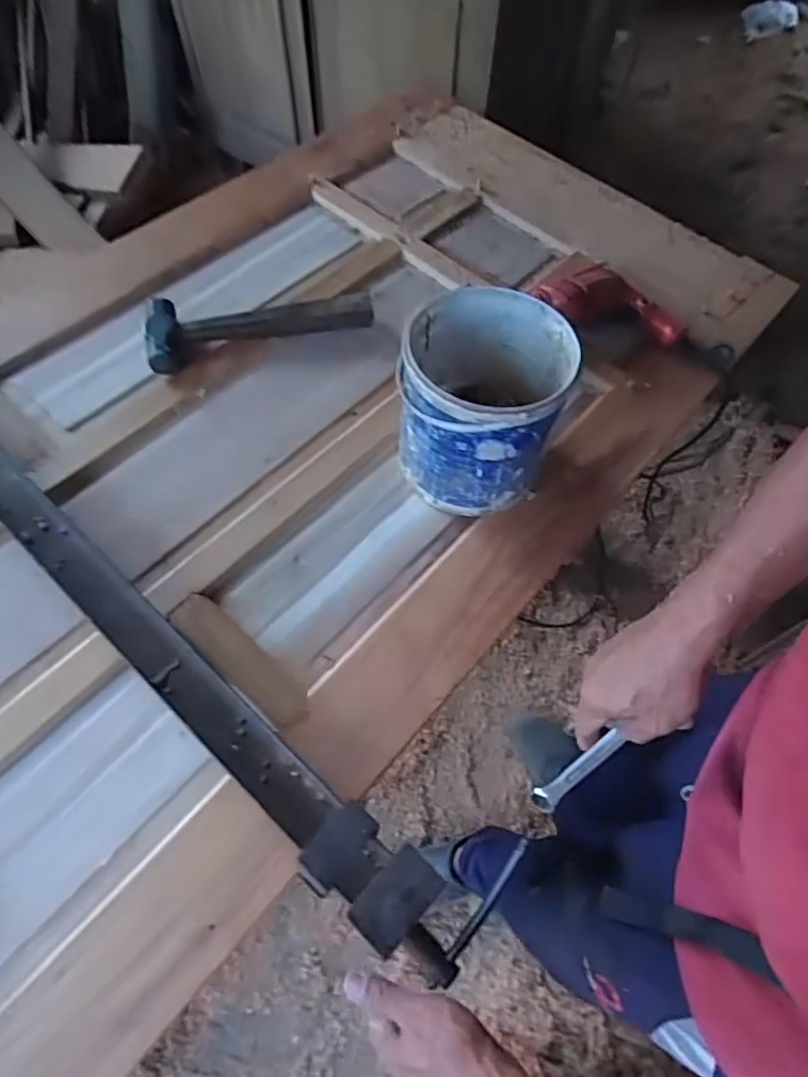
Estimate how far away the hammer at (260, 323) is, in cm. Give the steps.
Opposite edges: (144, 332), (372, 325)
Physical size across the line of sight: about 31.4 cm
Size in the image = sqrt((372 - 144)^2 + (332 - 325)^2) = 228 px
Focal length: about 590 px
Depth = focal length * physical size / size in the image = 590 * 31.4 / 228 = 81.3 cm
